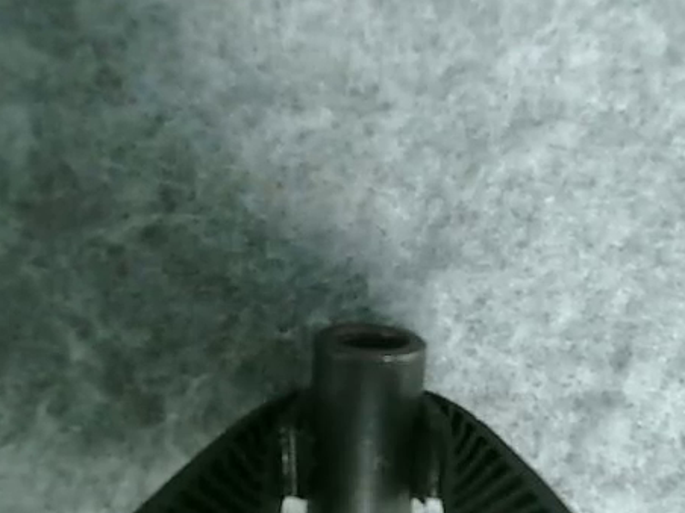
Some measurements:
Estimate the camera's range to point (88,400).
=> About 11.8 cm.
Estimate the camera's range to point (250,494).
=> About 9.6 cm.
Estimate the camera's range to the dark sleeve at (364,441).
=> About 10.3 cm.
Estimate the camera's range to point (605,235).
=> About 12.8 cm.
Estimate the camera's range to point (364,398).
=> About 10.2 cm.
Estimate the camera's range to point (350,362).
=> About 10.2 cm.
